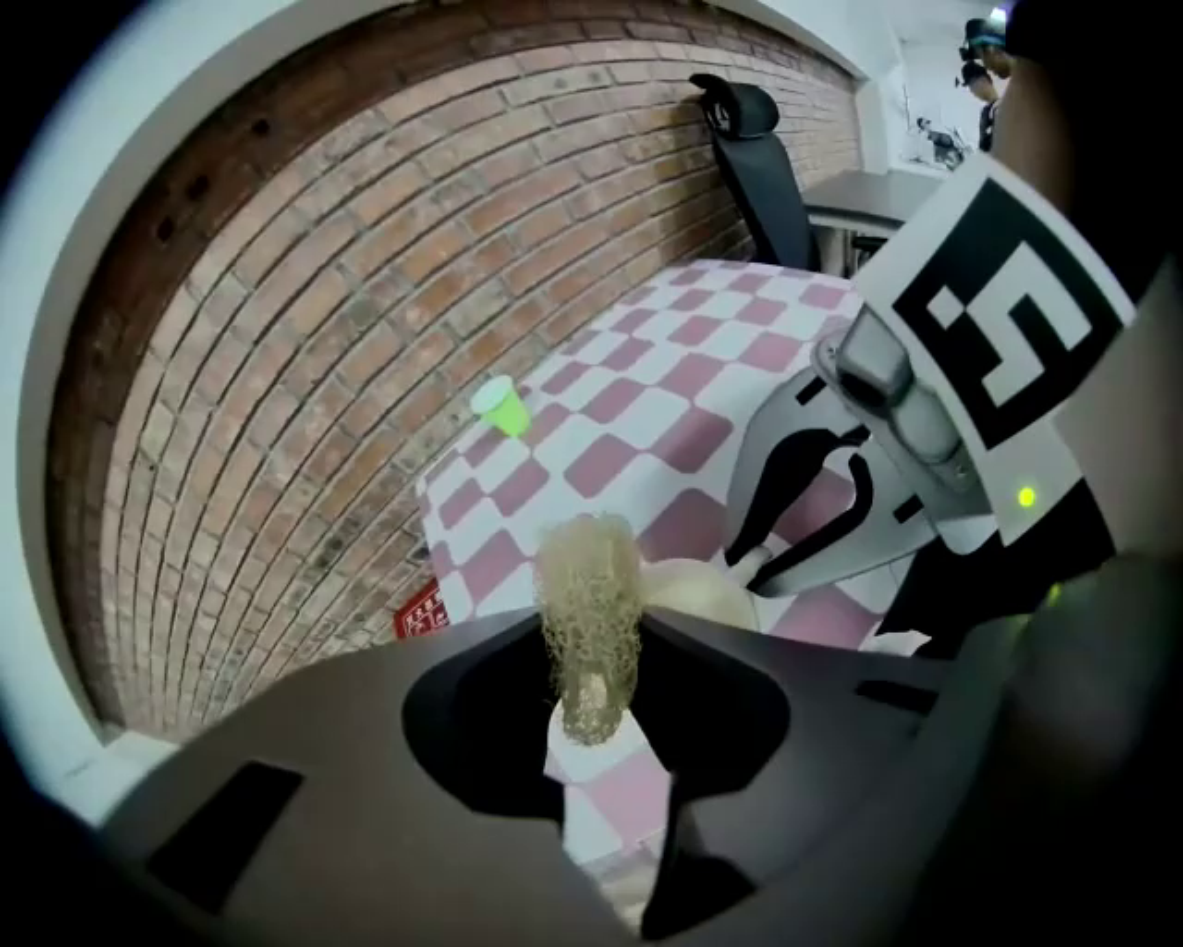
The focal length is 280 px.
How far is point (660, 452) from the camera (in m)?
0.310
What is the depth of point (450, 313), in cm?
40.0
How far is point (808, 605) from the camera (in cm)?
17.4
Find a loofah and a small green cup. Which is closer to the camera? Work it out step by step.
Loofah: at (588, 561), depth ≈ 8.7 cm
Small green cup: at (500, 402), depth ≈ 37.6 cm
Depths: 8.7 < 37.6
Answer: loofah
